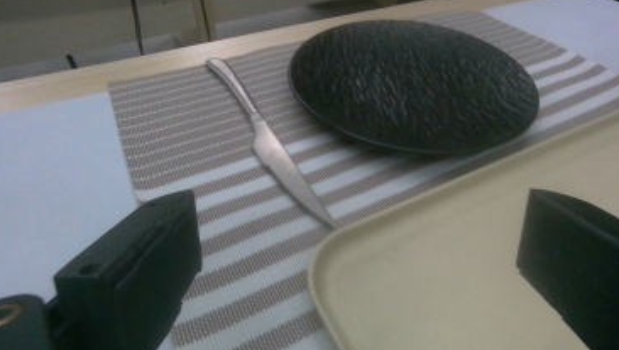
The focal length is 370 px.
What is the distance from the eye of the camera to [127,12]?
1215mm

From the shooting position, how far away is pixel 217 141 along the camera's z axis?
0.280m

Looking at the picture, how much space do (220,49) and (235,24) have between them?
1.104 metres

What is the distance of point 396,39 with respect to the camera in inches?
14.39

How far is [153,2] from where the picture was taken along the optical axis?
1236 millimetres

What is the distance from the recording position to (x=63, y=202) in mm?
233

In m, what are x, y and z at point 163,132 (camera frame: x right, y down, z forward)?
(-0.113, -0.033, 0.287)

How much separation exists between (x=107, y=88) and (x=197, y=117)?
0.321 ft

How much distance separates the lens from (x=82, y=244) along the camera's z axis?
0.210 metres

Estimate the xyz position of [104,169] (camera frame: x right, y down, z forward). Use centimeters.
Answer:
(-14.1, -0.3, 25.5)

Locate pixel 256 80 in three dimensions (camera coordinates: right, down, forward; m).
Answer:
(-0.049, -0.087, 0.342)

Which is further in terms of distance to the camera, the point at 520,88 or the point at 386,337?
the point at 520,88

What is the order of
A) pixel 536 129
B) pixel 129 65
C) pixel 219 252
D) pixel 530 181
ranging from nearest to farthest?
pixel 219 252 → pixel 530 181 → pixel 536 129 → pixel 129 65

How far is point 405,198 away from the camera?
0.788ft

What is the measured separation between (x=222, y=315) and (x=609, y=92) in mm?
389

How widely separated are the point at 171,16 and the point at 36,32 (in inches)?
15.92

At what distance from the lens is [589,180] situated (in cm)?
24.9

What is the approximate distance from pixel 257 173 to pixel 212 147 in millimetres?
45

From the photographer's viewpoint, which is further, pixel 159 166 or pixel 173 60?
pixel 173 60

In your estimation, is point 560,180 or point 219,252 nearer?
point 219,252

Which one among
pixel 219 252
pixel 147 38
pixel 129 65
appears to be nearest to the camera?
pixel 219 252

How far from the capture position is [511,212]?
227 millimetres

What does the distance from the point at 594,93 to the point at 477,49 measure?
0.114 m
